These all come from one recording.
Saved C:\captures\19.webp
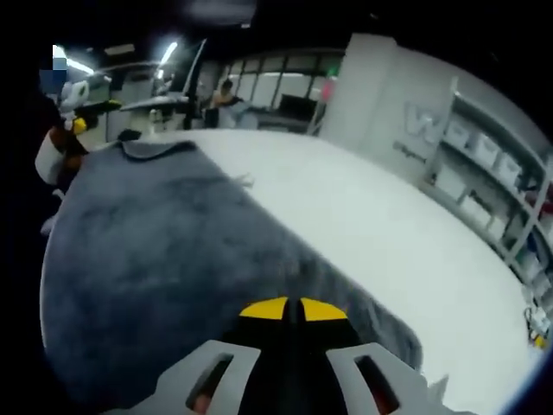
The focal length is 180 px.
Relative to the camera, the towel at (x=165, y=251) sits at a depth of 0.15 meters.
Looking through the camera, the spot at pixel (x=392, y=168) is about 2.23 meters away.
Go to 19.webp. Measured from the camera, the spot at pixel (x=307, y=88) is 3.31 meters away.
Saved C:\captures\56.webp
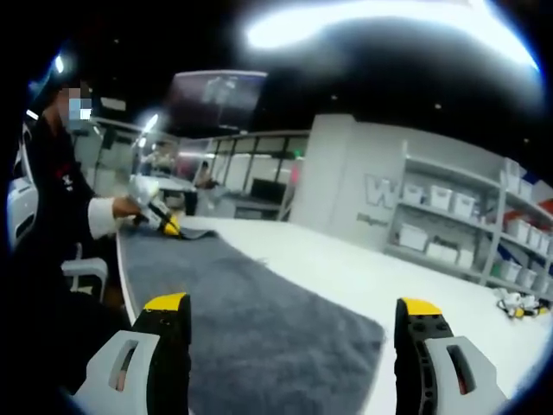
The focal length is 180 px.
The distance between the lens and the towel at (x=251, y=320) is 0.24 meters.
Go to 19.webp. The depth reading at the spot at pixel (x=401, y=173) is 2.15 meters.
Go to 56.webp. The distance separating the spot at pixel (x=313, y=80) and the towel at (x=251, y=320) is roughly 3.15 meters.
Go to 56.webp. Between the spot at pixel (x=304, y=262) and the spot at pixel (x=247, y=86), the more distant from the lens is the spot at pixel (x=247, y=86).
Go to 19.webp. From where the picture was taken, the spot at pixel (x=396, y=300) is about 0.17 meters away.
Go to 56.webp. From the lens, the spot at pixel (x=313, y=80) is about 2.34 meters away.
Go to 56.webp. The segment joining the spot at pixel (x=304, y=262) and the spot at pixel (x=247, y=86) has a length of 0.83 meters.
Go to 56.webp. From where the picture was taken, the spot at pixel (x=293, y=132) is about 4.00 meters away.
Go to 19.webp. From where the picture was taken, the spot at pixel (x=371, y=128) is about 2.28 meters away.
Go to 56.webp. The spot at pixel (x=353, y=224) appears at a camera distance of 2.79 meters.
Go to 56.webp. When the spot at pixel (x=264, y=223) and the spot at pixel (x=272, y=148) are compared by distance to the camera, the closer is the spot at pixel (x=264, y=223).
